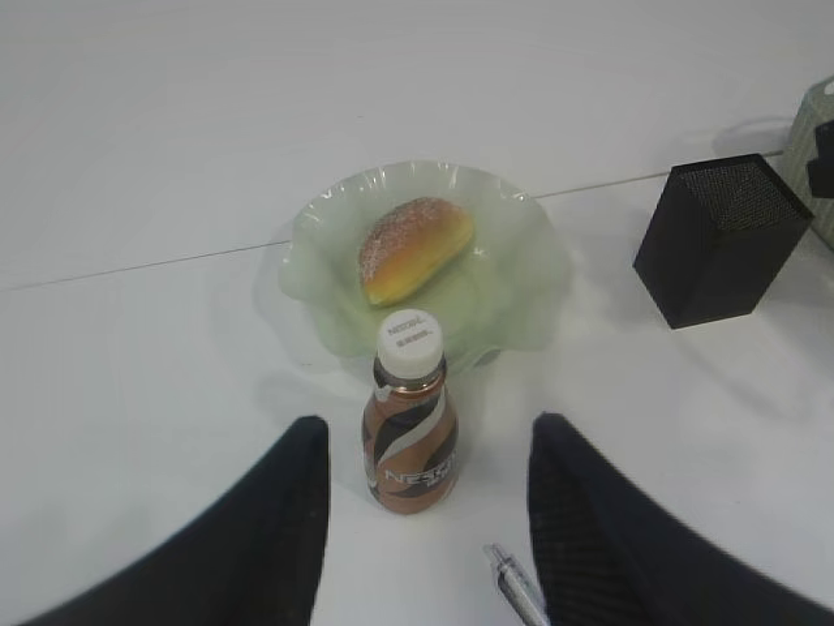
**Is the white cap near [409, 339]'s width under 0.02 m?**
No

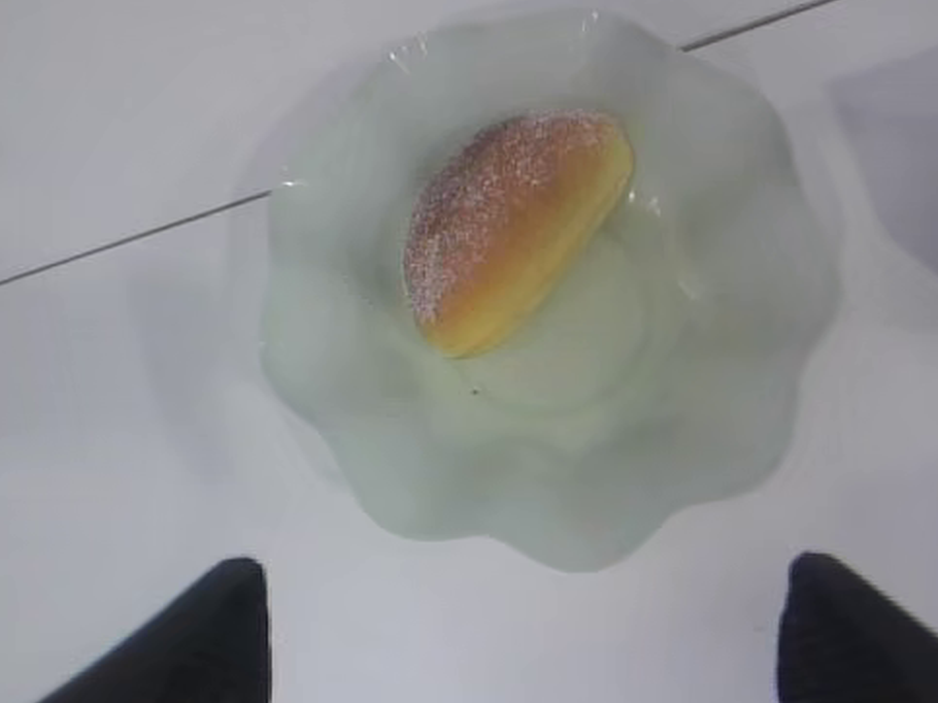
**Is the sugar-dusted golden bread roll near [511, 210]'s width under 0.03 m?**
No

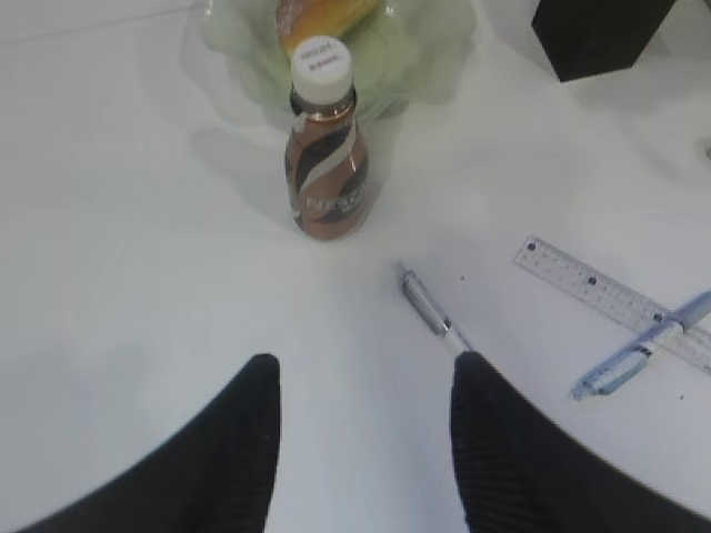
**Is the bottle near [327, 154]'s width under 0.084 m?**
Yes

